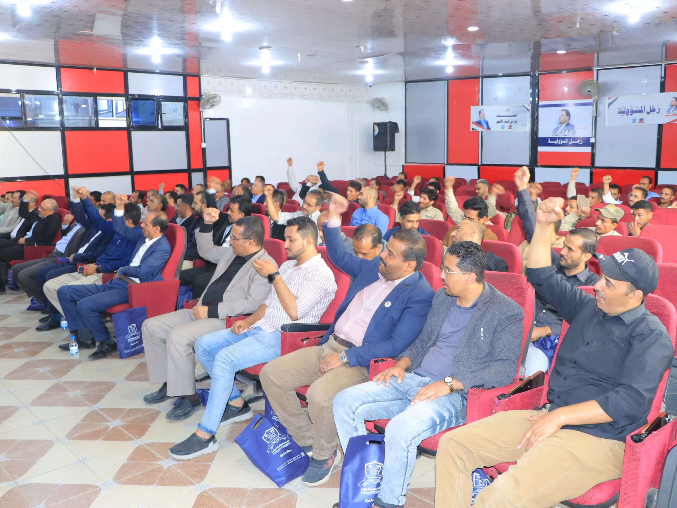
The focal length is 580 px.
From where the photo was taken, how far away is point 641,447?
1.92m

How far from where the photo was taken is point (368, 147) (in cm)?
1570

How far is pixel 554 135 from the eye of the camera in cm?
1232

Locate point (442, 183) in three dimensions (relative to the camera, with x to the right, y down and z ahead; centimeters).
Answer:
(243, -165, 1355)

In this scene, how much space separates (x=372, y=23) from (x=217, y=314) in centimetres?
488

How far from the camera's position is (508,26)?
7518 mm

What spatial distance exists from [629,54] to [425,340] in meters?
9.22

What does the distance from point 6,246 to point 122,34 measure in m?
3.14

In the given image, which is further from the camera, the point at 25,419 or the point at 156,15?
the point at 156,15

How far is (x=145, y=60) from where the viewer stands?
10048mm

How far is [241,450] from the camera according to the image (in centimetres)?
335

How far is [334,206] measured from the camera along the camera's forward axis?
3.47 meters

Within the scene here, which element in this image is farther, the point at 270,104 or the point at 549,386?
the point at 270,104

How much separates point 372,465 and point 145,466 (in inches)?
55.4

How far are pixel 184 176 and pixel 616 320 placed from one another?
11.1 metres

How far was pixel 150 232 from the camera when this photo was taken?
15.9 ft

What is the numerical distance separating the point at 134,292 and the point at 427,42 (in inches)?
242

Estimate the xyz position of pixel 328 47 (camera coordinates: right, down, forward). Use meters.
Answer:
(-0.16, -3.24, 9.09)

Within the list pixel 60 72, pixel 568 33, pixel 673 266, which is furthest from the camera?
pixel 60 72

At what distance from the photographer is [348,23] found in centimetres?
714

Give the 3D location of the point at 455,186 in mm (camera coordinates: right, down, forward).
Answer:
(2522, -1443, 12406)

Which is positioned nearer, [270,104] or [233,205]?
[233,205]

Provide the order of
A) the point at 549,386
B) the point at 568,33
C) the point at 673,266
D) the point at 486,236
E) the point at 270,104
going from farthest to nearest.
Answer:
the point at 270,104
the point at 568,33
the point at 486,236
the point at 673,266
the point at 549,386
